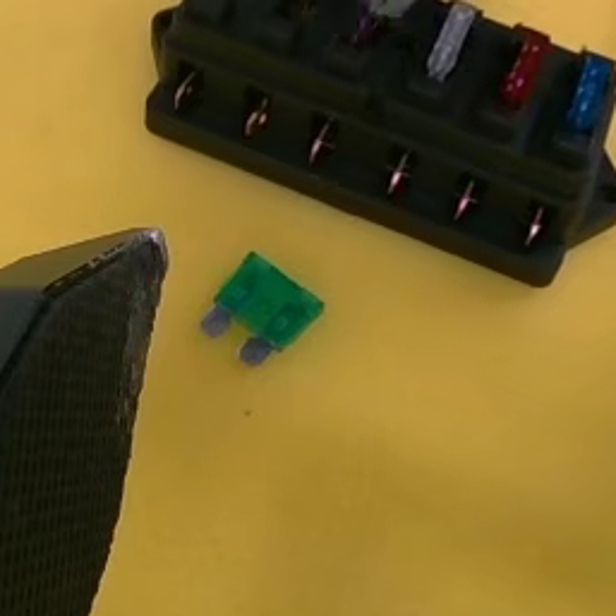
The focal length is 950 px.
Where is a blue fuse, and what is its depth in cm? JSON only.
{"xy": [590, 97], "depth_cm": 18.6}
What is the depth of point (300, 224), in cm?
19.9
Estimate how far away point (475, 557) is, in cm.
15.9
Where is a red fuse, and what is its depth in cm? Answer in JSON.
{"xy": [530, 53], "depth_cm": 18.8}
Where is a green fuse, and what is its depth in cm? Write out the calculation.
Pixel: (260, 296)
Opposite edges: (224, 287), (293, 339)
Size in the image = √((293 - 224)² + (339 - 287)²) = 86 px
Actual size ≈ 1.6 cm
Depth = focal length × actual size / size in the image = 950 × 1.6 / 86 = 17.7 cm
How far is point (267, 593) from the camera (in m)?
0.150
